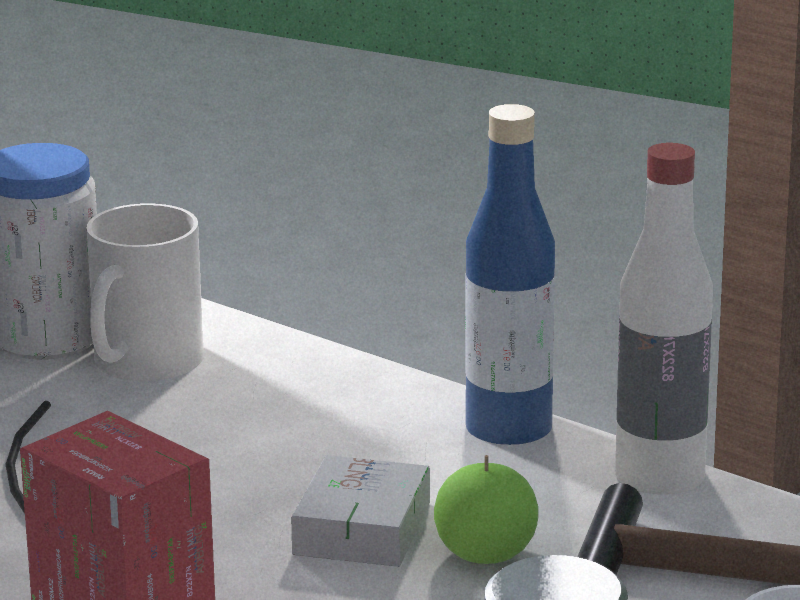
The camera sees the mug at (145, 291) at a depth of 1.93 m.
From where the picture was taken, the point at (513, 580) is about 1.63 m away.
Seen from the camera, the bottle at (510, 293) lies at a depth of 1.82 m.
From the viewpoint of this photo, the jar at (45, 250) is 1.95 m away.
In camera coordinates, the point at (14, 556) has a depth of 1.73 m.
The distance separating the mug at (145, 291) and the jar at (45, 250) is roughly 0.08 m.
The range from the camera to the point at (484, 434) is 1.87 m.
